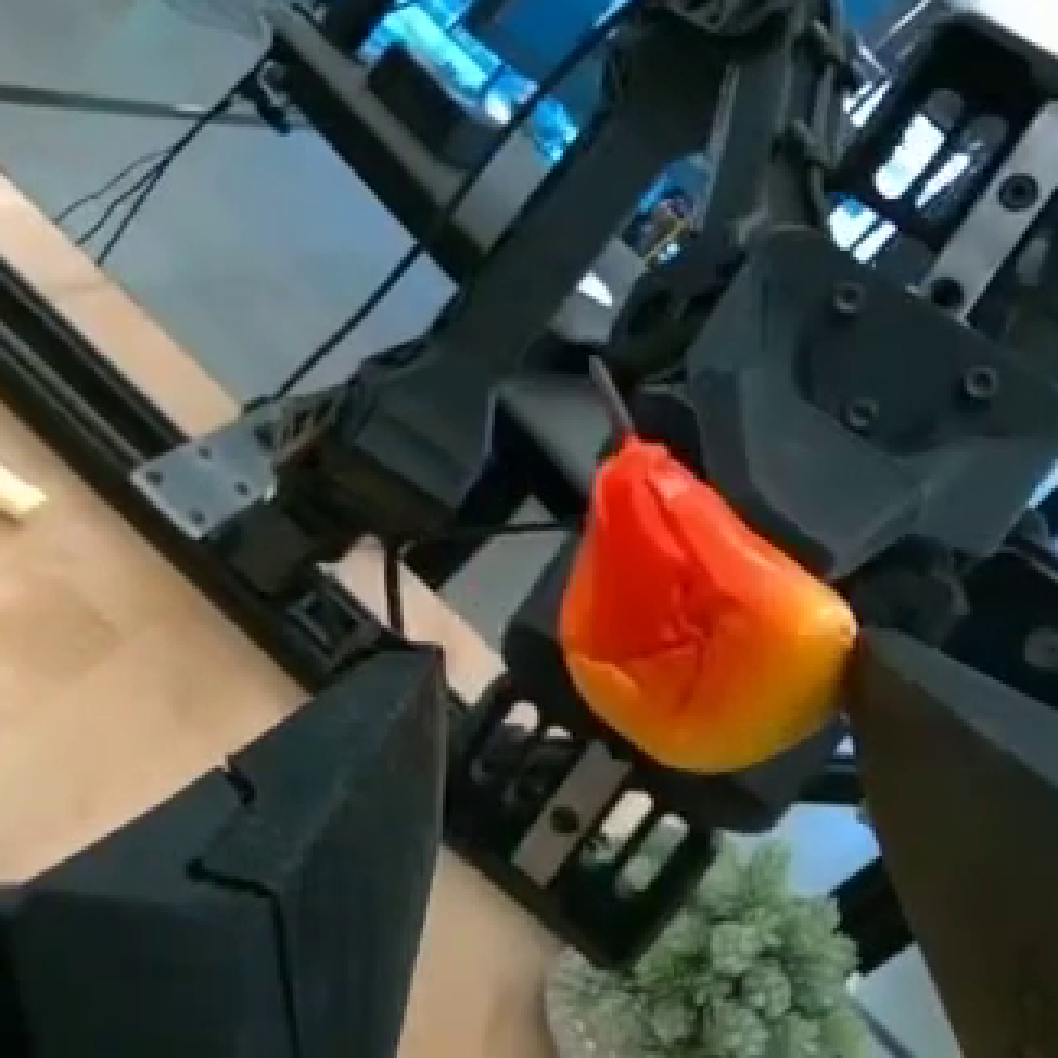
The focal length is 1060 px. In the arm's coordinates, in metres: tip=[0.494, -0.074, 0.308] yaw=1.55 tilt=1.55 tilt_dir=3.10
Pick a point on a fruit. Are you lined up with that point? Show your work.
Fruit: at (698, 610)
Where the gripper would land, going straight down: (643, 666)
Offset right in the picture ≈ -0.001 m
Offset up in the picture ≈ 0.001 m
Picture right, in the arm's axes = (cos(yaw), sin(yaw)) = (cos(1.55), sin(1.55)) = (0.021, 1.000)
Picture up, in the arm's axes = (-sin(yaw), cos(yaw)) = (-1.000, 0.021)
Move = offset right × picture right + offset up × picture up = -0.001 × (0.021, 1.000) + 0.001 × (-1.000, 0.021) = (-0.001, -0.001) m
Goal = tip + move = (0.494, -0.074) + (-0.001, -0.001) = (0.493, -0.075) m
Length of the move = √((-0.001)² + (-0.001)²) = 0.001 m
Lined up (within 0.02 m)? 0.001 < 0.02, so yes
